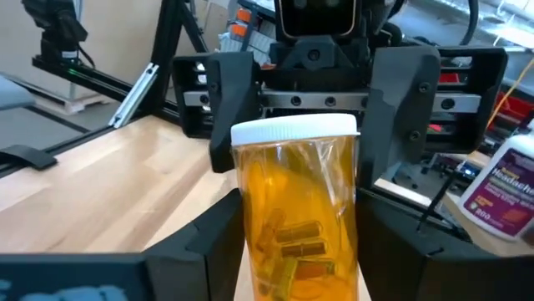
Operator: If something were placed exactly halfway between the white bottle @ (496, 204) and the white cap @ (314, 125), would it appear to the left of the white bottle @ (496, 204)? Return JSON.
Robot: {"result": "yes"}
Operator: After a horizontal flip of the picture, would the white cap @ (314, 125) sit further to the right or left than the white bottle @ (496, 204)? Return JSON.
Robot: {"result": "right"}
